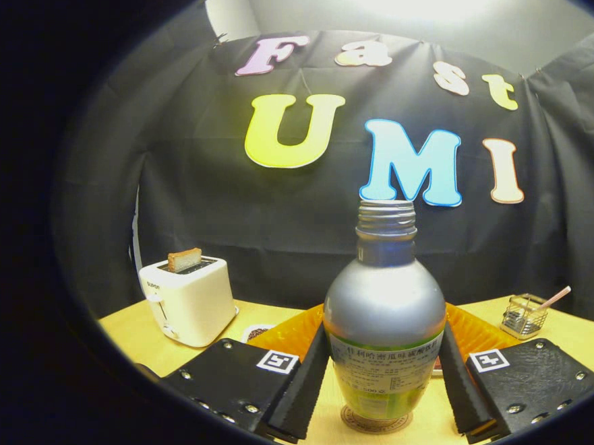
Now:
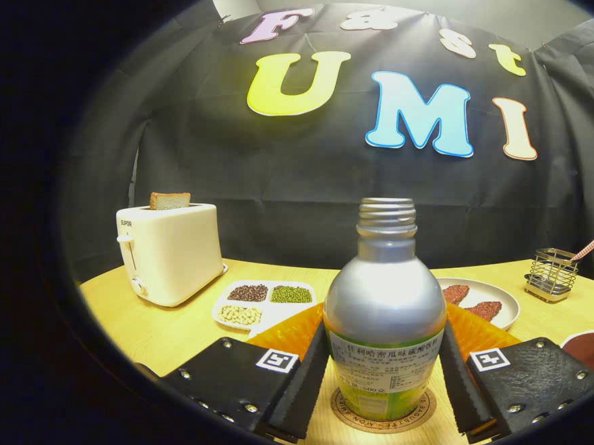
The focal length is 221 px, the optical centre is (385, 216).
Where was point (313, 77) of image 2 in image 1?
[308, 124]
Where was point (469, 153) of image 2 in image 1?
[457, 202]
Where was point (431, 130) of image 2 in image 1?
[421, 182]
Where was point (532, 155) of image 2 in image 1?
[519, 198]
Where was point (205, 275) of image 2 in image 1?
[223, 321]
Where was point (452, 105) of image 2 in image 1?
[443, 153]
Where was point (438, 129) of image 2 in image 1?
[428, 180]
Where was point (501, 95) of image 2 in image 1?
[492, 136]
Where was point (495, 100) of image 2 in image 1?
[485, 142]
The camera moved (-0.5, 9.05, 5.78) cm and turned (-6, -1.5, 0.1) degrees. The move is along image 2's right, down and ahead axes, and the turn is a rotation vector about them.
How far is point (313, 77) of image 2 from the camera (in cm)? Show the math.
Match in image 1: (308, 124)
Lens distortion: too large to triangulate
Depth by eye ≈ 48.9 cm
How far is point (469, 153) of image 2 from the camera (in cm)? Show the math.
Match in image 1: (457, 202)
Lens distortion: too large to triangulate
Depth by eye ≈ 59.1 cm
